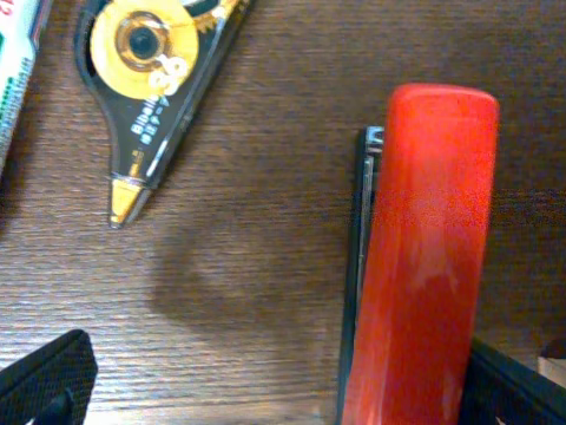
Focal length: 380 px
Query: Suppose a camera move to centre the red stapler is too small. Which side of centre will the red stapler still be on, right or left?
(1) left
(2) right
Result: 2
Query: To increase the gap between the red stapler and the tape dispenser by moving only the red stapler, do I sweep it right or left in the image?
(1) right
(2) left
Result: 1
Query: Nudging the tape dispenser so it sits further from the image's vertical centre line means moving it which way, right or left?
(1) right
(2) left
Result: 2
Query: Suppose the gripper picks items starting from the bottom of the frame and working up. Which of the tape dispenser or the red stapler does it pick first?
(1) the tape dispenser
(2) the red stapler
Result: 2
